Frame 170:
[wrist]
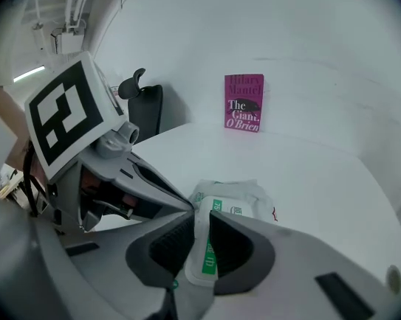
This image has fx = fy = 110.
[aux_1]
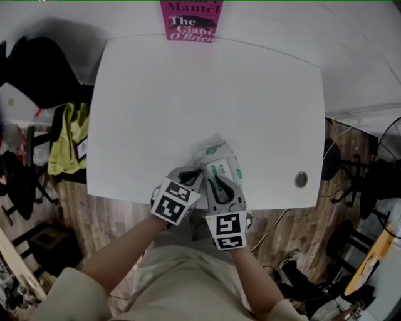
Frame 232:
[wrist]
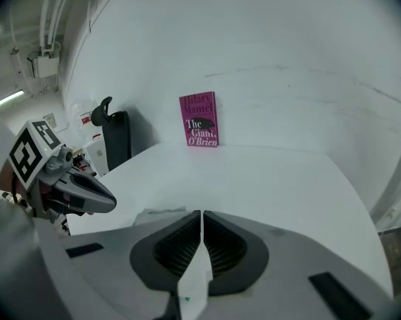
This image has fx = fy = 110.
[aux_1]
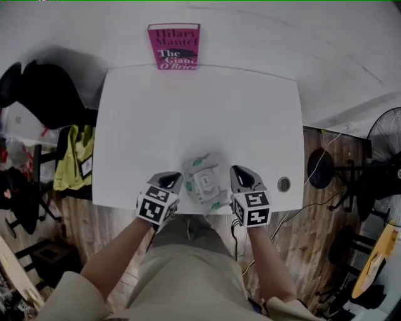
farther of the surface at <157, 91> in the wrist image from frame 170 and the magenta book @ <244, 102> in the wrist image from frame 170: the surface at <157, 91> in the wrist image from frame 170
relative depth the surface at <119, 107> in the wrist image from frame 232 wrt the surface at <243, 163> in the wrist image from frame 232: 36.8 centimetres
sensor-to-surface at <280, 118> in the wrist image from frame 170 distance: 38.8 centimetres
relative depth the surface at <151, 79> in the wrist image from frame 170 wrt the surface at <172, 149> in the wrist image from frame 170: 30.3 centimetres
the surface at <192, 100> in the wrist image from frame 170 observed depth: 59.7 centimetres
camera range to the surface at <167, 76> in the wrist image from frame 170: 60.3 centimetres
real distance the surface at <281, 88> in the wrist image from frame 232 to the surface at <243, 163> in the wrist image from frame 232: 30.9 centimetres
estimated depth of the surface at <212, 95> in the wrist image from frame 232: 40.9 centimetres
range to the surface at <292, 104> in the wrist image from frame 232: 31.0 centimetres
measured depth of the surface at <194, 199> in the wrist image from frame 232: 26.6 centimetres
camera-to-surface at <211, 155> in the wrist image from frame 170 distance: 32.9 centimetres
